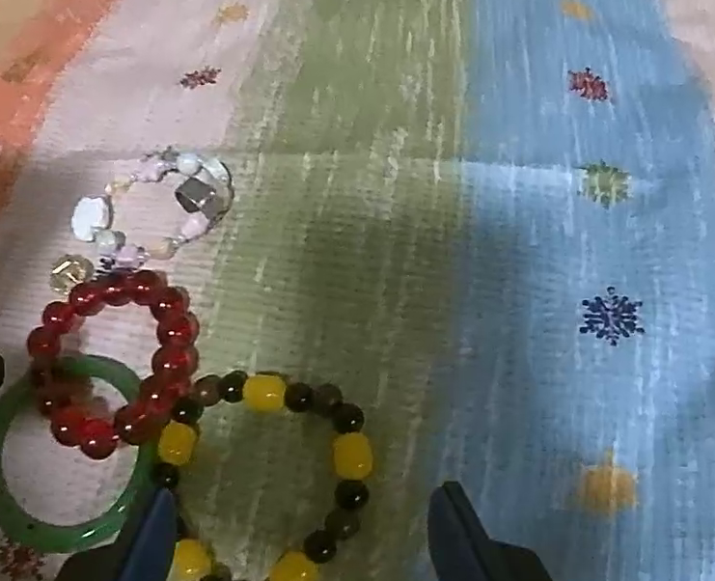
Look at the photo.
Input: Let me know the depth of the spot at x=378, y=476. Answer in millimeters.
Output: About 176 millimeters
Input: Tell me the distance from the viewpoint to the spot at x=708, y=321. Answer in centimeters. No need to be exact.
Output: About 19 centimeters
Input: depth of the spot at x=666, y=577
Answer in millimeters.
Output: About 145 millimeters
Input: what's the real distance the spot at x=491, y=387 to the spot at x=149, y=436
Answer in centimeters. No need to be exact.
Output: About 12 centimeters
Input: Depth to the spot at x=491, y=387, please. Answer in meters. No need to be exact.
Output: About 0.19 meters
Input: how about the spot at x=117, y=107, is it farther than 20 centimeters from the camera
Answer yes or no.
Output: Yes
